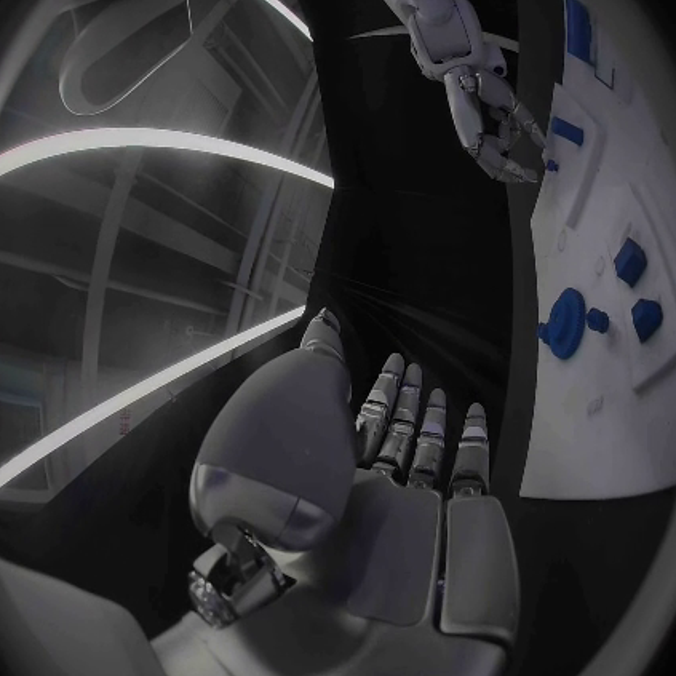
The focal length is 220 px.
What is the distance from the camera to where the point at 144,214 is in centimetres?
138.6

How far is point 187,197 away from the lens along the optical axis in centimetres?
175.9

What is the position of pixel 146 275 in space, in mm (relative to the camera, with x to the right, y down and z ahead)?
(-1771, -471, 1520)

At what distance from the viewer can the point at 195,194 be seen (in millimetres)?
1814

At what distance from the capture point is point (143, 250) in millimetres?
1439

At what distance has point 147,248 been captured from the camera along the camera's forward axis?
147.4cm

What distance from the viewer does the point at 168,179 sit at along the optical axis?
1.56 m

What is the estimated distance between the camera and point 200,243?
1.90m

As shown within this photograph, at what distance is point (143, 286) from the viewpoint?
151.8 centimetres

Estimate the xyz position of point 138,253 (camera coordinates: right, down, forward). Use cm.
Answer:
(-179.1, -62.1, 140.9)

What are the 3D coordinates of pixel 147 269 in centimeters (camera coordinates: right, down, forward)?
(-175.3, -51.8, 151.8)

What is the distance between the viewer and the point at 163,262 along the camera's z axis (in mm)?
1636
